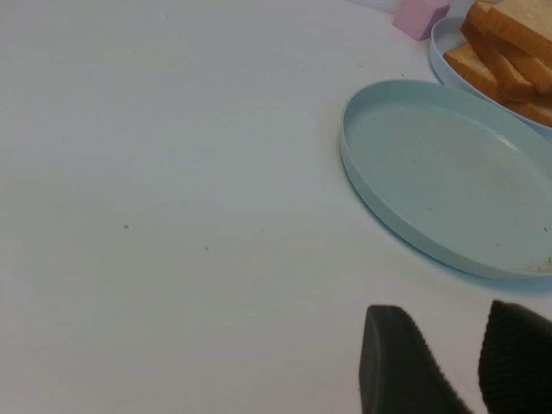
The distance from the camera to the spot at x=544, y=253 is 13.2 inches.
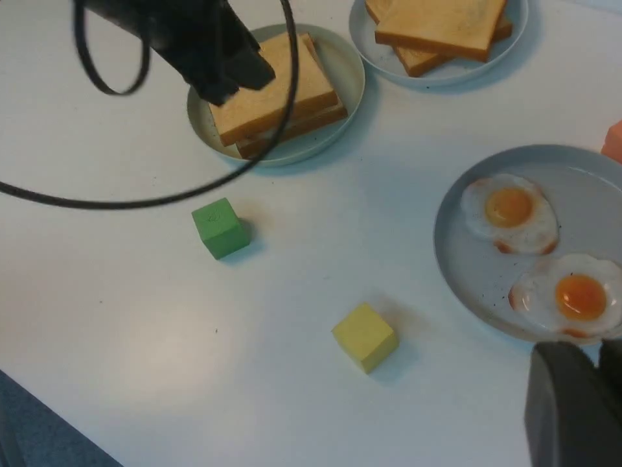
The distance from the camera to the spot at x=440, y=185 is 20.9 inches.
